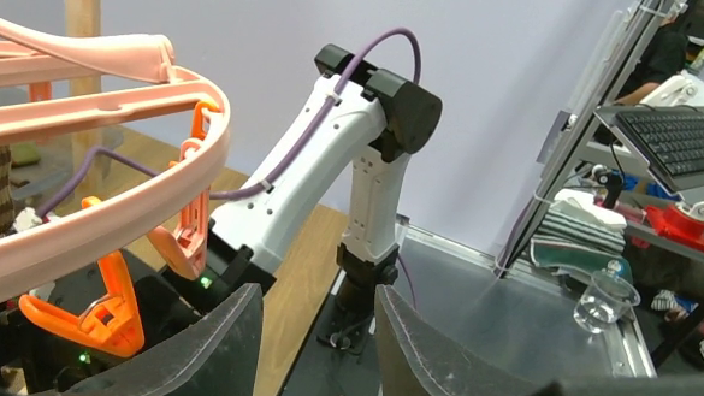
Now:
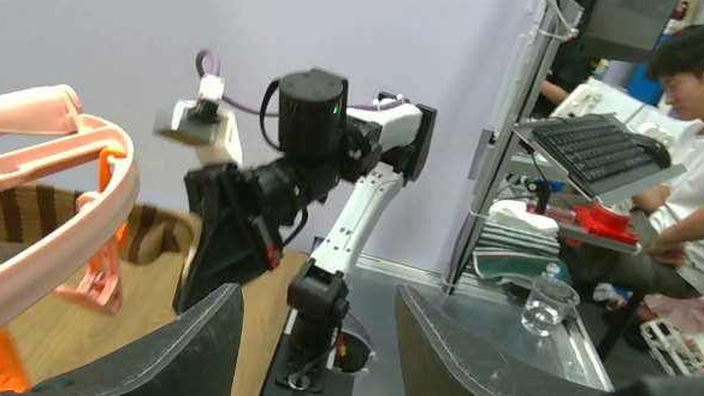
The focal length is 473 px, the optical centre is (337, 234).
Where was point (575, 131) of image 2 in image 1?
[664, 121]
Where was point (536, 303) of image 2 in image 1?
[591, 299]
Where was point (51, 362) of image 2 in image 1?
hidden
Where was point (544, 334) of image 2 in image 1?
[596, 331]
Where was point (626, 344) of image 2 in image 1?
[681, 359]
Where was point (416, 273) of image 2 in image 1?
[469, 253]
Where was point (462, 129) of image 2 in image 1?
[538, 108]
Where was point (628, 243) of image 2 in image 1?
[703, 251]
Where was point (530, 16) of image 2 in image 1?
out of view
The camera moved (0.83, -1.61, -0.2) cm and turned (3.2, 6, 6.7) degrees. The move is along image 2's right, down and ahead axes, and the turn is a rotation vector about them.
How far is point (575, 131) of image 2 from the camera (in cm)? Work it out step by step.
Same point in image 1: (664, 121)
Lens distortion: small
With the camera's turn undone = (664, 121) rotated by (-3.2, -6, -6.7) degrees = (580, 123)
Parallax in y = 123 − 131 = -8 px, too small to triangulate
Depth by eye ≈ 81.7 cm
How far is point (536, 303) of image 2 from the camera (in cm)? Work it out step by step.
Same point in image 1: (591, 299)
Lens distortion: small
With the camera's turn undone = (591, 299) rotated by (-3.2, -6, -6.7) degrees = (539, 296)
Parallax in y = 296 − 303 = -7 px, too small to triangulate
Depth by eye ≈ 92.3 cm
